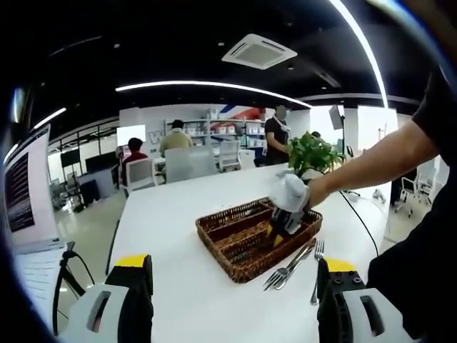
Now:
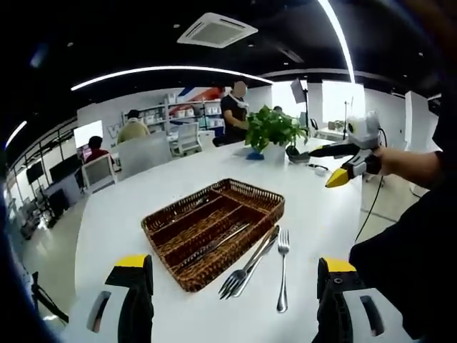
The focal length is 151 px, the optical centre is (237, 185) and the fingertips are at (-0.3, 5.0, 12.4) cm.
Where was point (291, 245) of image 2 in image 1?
[325, 254]
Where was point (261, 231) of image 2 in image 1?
[302, 240]
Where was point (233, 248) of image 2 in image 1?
[278, 251]
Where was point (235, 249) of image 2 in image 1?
[280, 252]
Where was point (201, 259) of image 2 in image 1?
[250, 257]
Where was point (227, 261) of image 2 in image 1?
[272, 260]
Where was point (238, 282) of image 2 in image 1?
[281, 278]
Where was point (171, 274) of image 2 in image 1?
[223, 266]
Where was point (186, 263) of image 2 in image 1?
[237, 259]
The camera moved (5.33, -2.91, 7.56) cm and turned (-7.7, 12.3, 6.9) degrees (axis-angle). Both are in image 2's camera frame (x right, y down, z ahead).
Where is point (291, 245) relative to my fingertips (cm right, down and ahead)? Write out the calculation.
Match in image 1: (325, 254)
Lens distortion: too large to triangulate
Depth: about 32.2 cm
Right of the camera: about 13.0 cm
Down from the camera: about 14.3 cm
From the fingertips = (right, down, depth) - fingertips = (13.0, 14.3, 32.2) - (-0.3, 5.0, 12.4) = (13.3, 9.3, 19.8) cm
Between the fingers? no
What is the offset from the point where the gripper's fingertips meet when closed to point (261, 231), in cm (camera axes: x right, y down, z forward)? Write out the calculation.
Match in image 1: (302, 240)
Lens distortion: too large to triangulate
Depth: about 34.5 cm
Right of the camera: about 5.9 cm
Down from the camera: about 10.9 cm
From the fingertips = (right, down, depth) - fingertips = (5.9, 10.9, 34.5) - (-0.3, 5.0, 12.4) = (6.2, 5.9, 22.1) cm
Between the fingers? no
